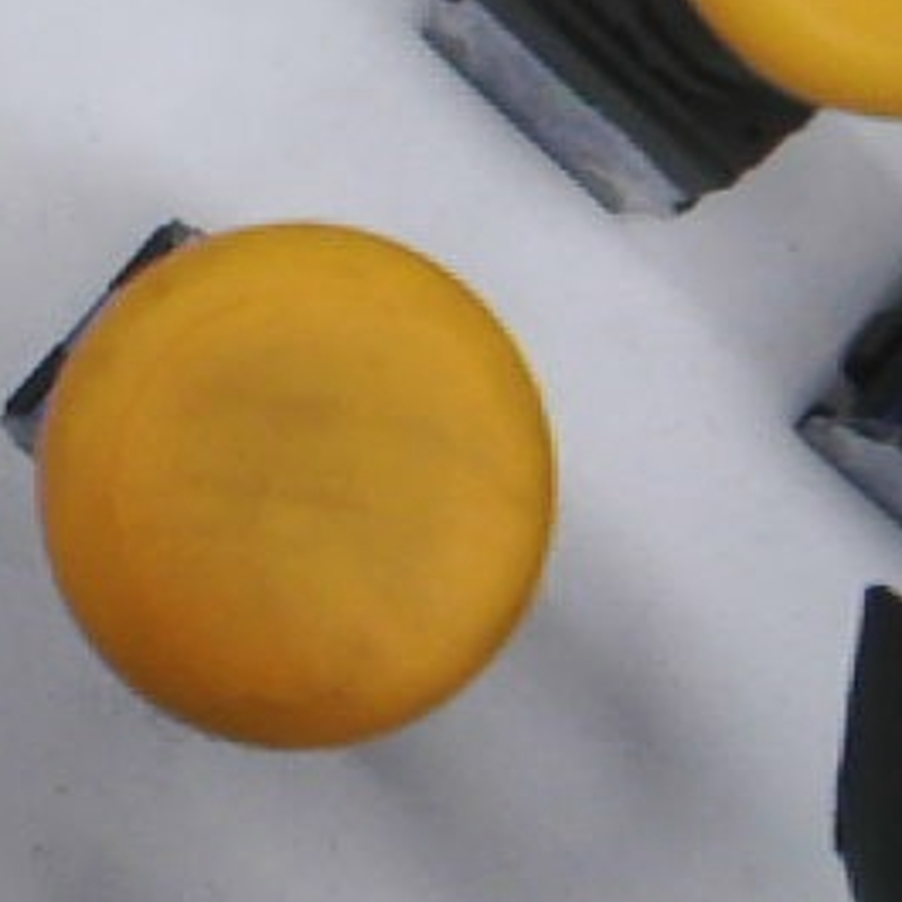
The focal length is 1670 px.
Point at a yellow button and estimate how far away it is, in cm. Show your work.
Pixel: (291, 440)
Edges: (296, 226), (296, 743)
Apparent span = 743 - 226 = 517 px
Real span ≈ 3.7 cm
Depth = focal length * real span / apparent span = 1670 * 3.7 / 517 = 12.0 cm
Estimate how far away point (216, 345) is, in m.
0.12
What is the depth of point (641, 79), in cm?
16.5
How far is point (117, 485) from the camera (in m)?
0.12
